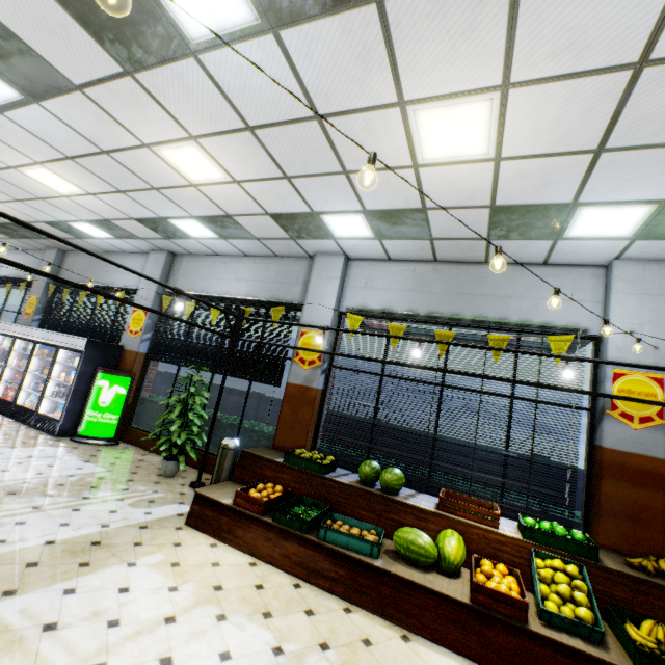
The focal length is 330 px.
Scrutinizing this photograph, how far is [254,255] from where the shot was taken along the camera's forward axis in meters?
7.96

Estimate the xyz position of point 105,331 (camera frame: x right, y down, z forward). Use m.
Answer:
(-6.31, -0.01, 9.24)

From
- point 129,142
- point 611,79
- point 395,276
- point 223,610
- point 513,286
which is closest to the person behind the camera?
point 611,79

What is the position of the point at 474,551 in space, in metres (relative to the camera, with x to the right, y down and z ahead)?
(1.75, 2.70, 4.11)

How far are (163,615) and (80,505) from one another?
262 cm

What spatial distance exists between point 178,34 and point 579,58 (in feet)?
10.8

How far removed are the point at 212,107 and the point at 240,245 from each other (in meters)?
3.98

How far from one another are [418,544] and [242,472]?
3.01 meters

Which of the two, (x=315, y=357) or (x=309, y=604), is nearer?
(x=309, y=604)

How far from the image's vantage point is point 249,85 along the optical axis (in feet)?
10.8

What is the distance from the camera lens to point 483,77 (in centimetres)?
276

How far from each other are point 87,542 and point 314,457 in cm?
300

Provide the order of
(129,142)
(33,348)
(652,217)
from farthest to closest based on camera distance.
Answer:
(33,348), (129,142), (652,217)

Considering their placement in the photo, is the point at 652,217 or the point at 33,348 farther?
the point at 33,348

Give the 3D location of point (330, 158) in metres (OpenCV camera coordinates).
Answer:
(-0.02, -2.14, 4.09)

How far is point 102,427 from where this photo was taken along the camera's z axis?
7672mm

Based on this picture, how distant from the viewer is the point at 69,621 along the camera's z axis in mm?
2721

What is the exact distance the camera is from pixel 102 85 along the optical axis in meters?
3.67

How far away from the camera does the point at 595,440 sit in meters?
4.81

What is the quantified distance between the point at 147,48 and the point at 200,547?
5.50m

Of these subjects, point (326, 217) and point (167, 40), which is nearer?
point (167, 40)

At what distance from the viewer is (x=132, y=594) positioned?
10.4 ft

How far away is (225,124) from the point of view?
3.88 metres
